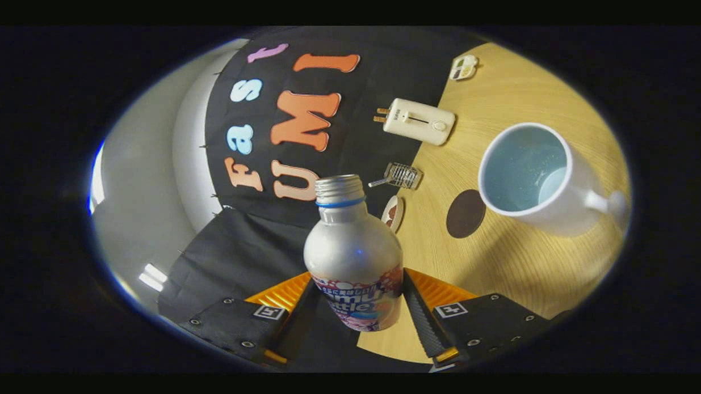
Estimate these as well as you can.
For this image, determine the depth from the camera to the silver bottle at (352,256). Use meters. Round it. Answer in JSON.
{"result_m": 0.09}
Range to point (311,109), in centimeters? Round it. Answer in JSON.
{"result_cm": 75}
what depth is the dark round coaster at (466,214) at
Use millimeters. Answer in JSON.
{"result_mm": 271}
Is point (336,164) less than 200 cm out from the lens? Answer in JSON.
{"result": true}
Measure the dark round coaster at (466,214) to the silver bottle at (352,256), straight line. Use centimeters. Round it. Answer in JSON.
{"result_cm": 26}
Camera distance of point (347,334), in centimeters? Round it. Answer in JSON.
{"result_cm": 86}
